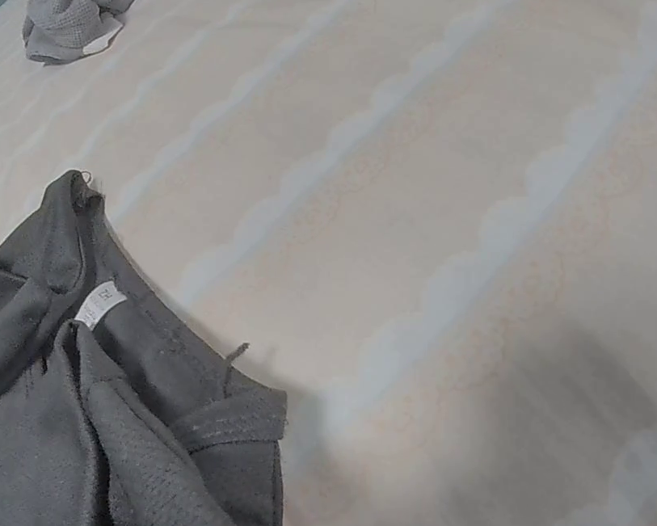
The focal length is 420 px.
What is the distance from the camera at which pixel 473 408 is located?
0.12 m

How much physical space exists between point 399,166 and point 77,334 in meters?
0.14

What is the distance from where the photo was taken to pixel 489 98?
0.589ft

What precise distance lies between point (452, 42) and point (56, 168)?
24.6 centimetres

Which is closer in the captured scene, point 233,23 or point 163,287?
point 163,287

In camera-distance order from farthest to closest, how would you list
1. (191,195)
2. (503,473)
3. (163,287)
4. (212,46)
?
(212,46)
(191,195)
(163,287)
(503,473)

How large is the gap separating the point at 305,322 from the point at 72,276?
0.358 ft

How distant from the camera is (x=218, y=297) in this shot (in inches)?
6.28

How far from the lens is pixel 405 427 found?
0.399ft

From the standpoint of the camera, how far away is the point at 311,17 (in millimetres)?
245

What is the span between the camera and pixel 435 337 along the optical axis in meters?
0.13

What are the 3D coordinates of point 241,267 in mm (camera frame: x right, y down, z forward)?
(-33, 1, 165)

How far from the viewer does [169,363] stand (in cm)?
13.5

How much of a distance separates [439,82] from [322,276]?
4.15 inches

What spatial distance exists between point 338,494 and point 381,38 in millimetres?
208

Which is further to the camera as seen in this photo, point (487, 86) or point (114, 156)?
point (114, 156)

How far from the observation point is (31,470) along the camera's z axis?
11.9 centimetres

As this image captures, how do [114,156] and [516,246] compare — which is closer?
[516,246]

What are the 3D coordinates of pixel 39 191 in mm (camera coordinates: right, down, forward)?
(-186, -55, 235)

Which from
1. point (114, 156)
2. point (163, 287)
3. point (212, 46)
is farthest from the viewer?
point (212, 46)

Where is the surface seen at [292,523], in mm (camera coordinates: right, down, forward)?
(-6, 74, 110)

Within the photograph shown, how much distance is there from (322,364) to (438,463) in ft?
0.15

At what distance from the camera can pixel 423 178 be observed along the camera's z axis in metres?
0.17
